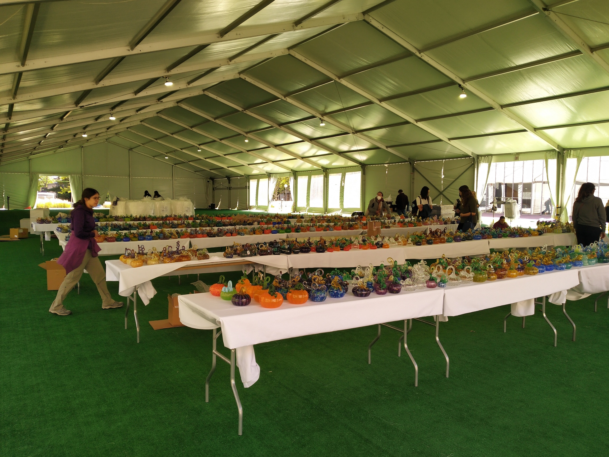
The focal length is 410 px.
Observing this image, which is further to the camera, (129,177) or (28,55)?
(129,177)

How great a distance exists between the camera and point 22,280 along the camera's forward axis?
271 inches

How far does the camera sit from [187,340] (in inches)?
164

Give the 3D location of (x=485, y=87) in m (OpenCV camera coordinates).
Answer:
(4.98, -3.87, 11.12)

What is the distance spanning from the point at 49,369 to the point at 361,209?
763 inches

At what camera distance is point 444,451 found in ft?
7.69

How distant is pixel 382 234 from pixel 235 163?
2099 cm

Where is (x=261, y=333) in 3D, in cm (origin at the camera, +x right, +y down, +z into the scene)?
(-27, 67, 256)

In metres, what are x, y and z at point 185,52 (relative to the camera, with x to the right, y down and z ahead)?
(-2.49, -3.69, 8.52)

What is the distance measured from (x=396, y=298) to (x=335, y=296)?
1.48ft

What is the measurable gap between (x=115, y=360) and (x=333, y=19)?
841 centimetres

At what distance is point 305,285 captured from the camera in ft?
9.77

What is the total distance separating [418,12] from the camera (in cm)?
869

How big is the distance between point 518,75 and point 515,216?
7.02 m

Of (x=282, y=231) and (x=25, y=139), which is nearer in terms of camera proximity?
(x=282, y=231)

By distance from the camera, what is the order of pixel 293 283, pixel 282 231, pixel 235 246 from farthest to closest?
pixel 282 231 > pixel 235 246 > pixel 293 283

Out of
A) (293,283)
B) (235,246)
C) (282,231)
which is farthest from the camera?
(282,231)

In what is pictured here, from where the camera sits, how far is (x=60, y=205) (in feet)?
98.6

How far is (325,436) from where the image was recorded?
249 cm

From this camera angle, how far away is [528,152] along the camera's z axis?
49.0ft

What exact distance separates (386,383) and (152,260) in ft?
9.04

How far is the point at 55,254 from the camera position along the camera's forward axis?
396 inches

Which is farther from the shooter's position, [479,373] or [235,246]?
[235,246]
